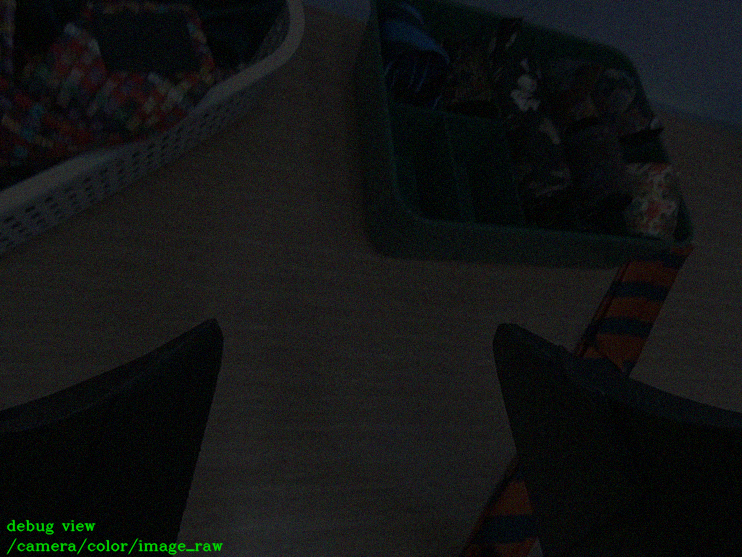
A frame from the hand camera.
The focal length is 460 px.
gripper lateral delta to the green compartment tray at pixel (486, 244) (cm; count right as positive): +10
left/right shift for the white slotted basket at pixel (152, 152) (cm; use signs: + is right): -14
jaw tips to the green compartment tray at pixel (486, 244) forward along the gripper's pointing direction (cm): 18
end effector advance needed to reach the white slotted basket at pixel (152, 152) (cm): 18
